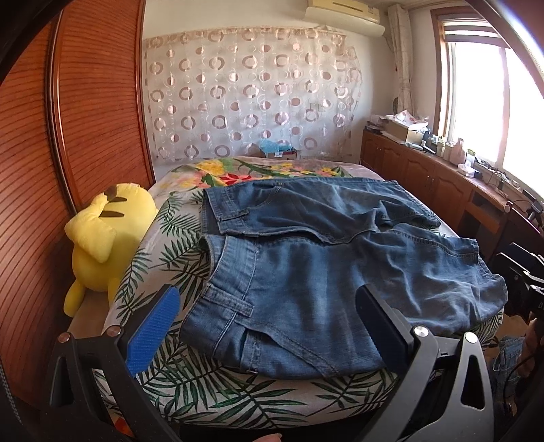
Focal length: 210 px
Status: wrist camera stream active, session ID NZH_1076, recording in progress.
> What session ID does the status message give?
NZH_1076
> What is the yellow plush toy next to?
The bed
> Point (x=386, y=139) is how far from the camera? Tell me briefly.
Its depth is about 1.6 m.
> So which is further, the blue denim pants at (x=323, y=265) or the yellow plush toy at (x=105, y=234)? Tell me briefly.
It's the yellow plush toy.
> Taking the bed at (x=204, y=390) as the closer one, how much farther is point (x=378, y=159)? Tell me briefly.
About 1.7 m further away.
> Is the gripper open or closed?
The gripper is open.
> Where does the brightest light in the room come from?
The window on the right
